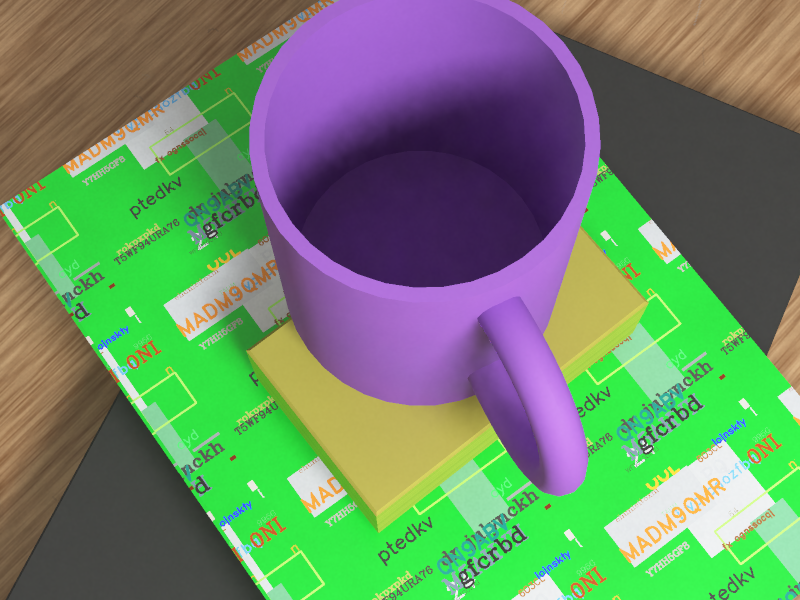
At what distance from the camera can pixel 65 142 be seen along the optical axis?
46.8 cm

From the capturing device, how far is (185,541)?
40.1cm

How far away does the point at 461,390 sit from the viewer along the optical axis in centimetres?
34.5

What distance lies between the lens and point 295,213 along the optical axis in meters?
0.350

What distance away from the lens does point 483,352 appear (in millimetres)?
318

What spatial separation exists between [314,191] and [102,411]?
12.3 cm

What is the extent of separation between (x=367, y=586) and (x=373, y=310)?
0.111 metres

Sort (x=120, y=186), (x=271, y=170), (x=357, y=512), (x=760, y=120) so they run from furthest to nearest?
(x=760, y=120) > (x=120, y=186) > (x=357, y=512) > (x=271, y=170)

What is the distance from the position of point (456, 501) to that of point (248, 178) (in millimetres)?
108

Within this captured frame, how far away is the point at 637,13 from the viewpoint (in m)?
0.481

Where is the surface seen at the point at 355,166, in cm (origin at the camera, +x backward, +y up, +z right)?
(-36.9, 3.4, -1.1)

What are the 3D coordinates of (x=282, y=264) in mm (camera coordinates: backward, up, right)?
(-307, 8, -25)

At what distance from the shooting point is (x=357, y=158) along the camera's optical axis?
0.365 meters

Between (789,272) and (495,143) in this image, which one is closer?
(495,143)

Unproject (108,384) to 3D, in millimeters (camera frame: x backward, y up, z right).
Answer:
(-443, -26, -90)

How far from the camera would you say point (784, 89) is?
472 mm

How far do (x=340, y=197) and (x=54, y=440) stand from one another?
0.133 metres

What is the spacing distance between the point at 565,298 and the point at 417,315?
8.9 cm

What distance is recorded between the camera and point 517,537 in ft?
1.225

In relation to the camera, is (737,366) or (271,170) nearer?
(271,170)

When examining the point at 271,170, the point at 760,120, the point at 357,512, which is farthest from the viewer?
the point at 760,120

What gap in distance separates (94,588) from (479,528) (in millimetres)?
110

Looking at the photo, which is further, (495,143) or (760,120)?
(760,120)
